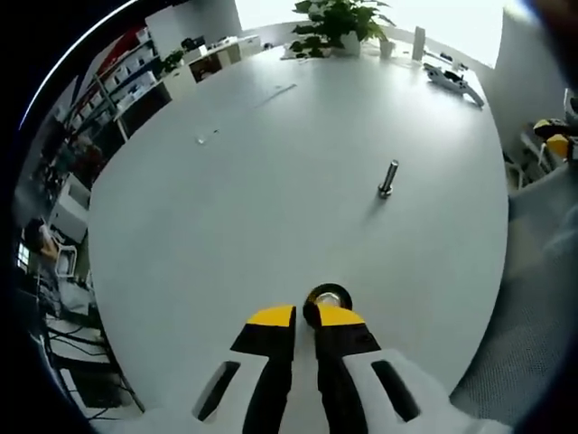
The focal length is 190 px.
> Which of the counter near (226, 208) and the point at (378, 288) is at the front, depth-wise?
point at (378, 288)
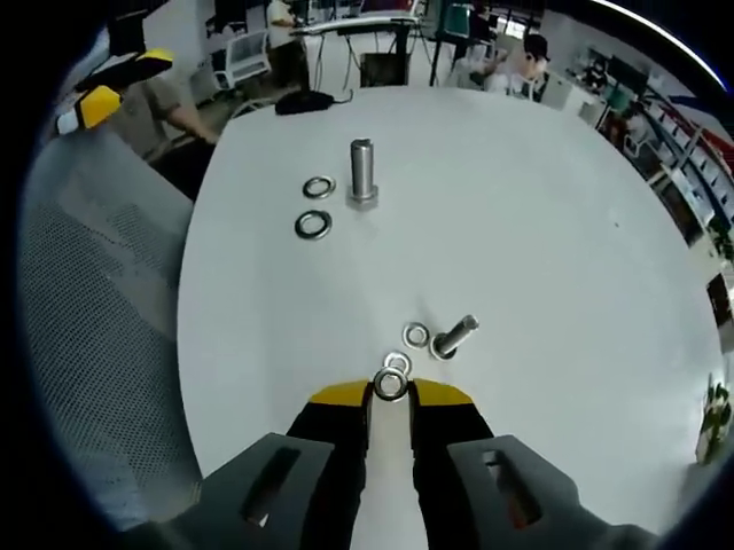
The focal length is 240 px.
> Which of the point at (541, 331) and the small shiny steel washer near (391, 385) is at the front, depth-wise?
small shiny steel washer near (391, 385)
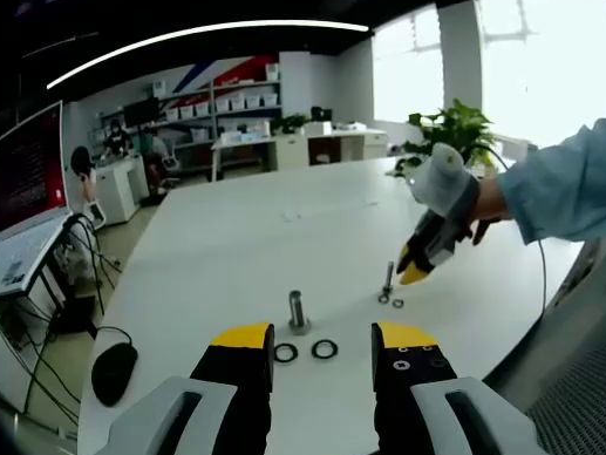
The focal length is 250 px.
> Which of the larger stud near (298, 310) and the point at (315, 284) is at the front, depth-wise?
larger stud near (298, 310)
